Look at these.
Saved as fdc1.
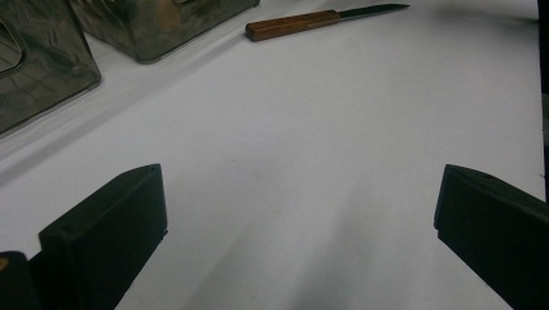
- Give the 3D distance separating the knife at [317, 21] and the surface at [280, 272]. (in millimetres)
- 227 mm
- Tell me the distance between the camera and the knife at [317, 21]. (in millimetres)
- 261 mm
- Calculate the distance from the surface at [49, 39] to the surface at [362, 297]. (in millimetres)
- 205 mm
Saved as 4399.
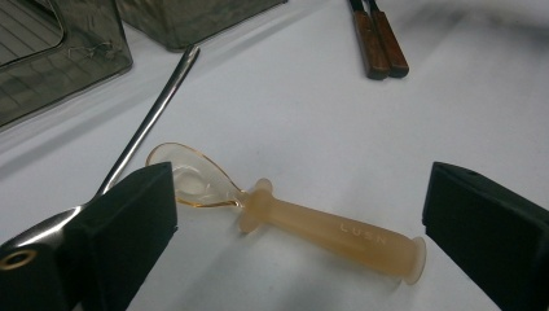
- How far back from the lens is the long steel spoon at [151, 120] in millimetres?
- 168 mm
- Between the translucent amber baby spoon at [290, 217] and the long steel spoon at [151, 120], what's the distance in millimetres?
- 103 mm
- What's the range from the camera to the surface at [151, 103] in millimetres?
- 176 mm
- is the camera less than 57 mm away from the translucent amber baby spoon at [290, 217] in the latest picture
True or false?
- false
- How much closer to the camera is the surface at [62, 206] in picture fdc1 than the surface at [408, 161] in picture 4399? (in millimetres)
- 39 mm
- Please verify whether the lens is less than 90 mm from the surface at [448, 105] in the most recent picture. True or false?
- false
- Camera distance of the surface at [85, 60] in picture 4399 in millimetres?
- 165 mm
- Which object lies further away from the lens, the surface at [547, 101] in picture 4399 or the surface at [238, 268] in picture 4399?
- the surface at [547, 101] in picture 4399
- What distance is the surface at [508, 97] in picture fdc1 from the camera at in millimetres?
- 232 mm
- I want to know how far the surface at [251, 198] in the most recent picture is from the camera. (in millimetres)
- 132 mm
